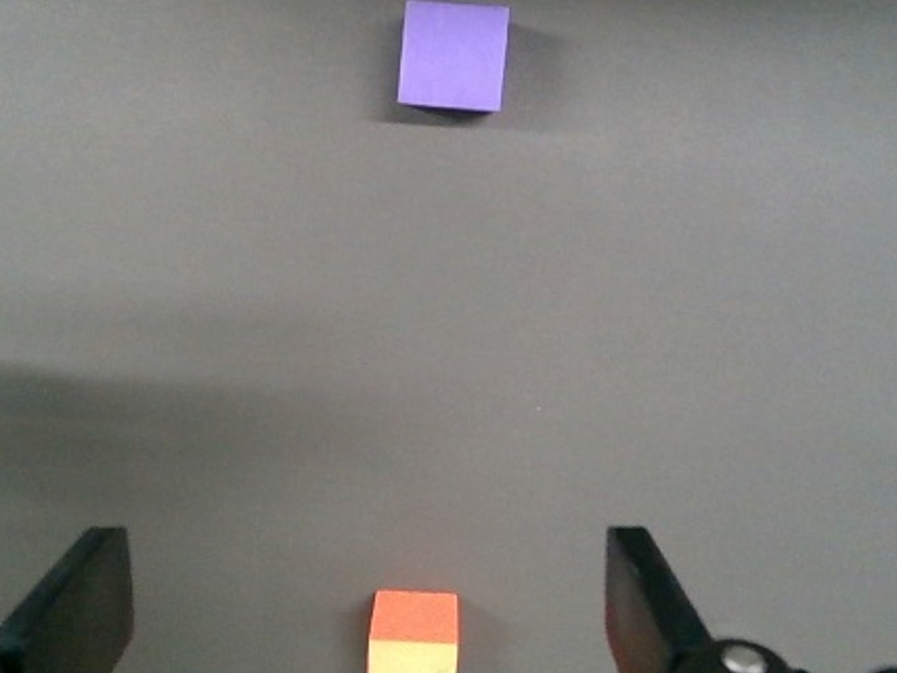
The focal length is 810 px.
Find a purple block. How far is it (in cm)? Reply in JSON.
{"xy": [453, 53], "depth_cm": 47.6}
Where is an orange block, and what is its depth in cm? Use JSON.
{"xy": [411, 659], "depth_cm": 54.2}
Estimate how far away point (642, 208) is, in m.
0.543
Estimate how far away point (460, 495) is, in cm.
58.2
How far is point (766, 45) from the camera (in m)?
0.522
